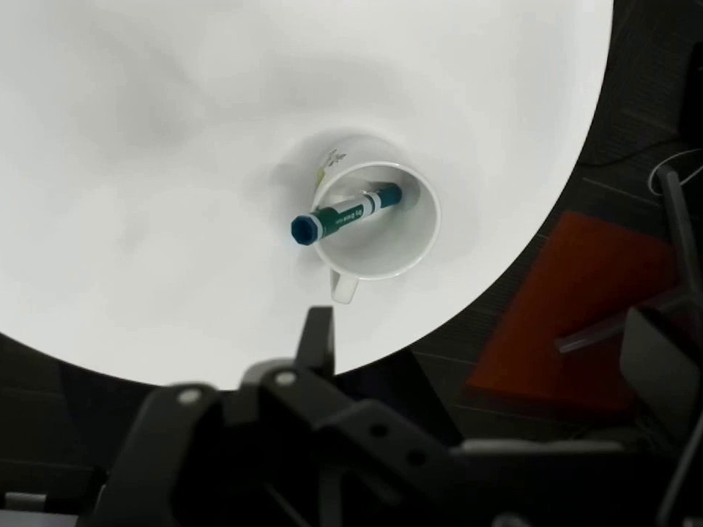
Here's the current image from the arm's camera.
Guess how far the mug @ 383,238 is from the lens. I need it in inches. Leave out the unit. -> 17.7
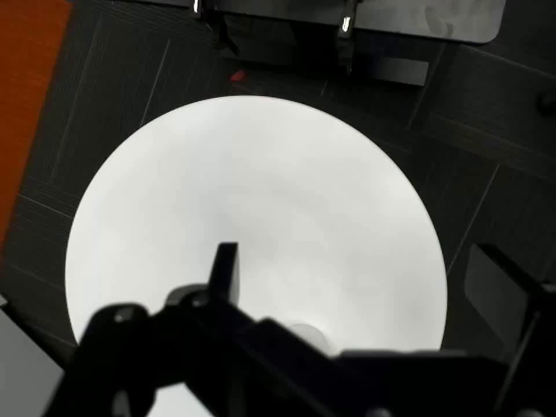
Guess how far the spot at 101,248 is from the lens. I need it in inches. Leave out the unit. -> 26.5
